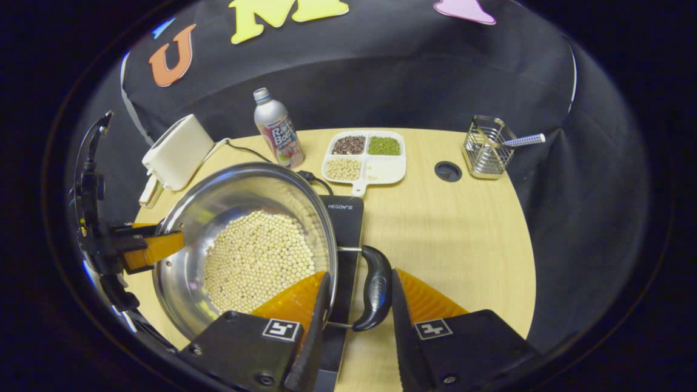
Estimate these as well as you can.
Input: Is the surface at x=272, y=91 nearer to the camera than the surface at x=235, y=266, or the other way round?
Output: surface at x=235, y=266
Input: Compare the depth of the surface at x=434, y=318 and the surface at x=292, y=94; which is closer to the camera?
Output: surface at x=434, y=318
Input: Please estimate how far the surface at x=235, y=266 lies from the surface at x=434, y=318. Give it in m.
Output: 0.242
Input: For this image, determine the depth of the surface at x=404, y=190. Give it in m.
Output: 0.318
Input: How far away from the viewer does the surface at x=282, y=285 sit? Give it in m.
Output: 0.187
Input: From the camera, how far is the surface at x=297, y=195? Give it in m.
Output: 0.205
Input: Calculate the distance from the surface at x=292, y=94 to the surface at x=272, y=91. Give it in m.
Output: 0.065
